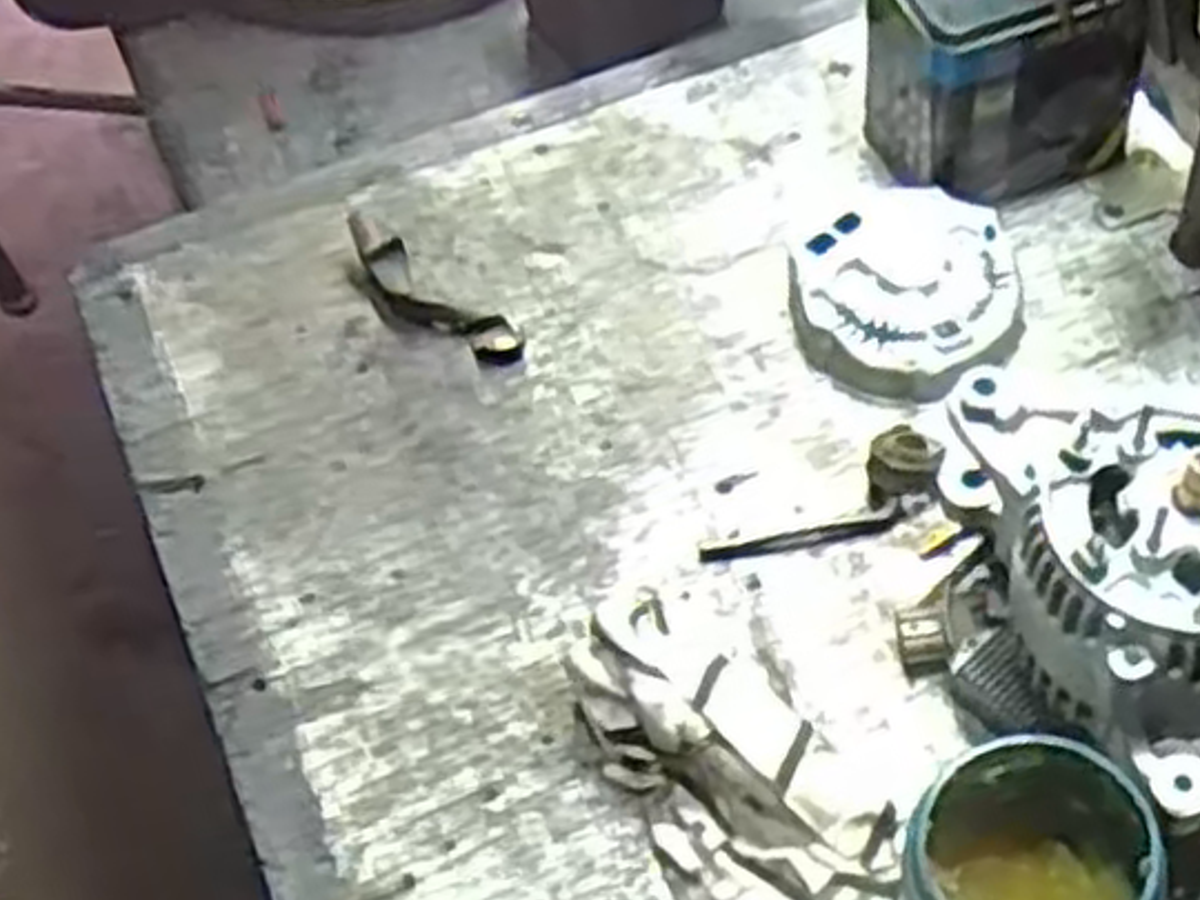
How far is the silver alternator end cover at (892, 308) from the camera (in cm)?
78.5
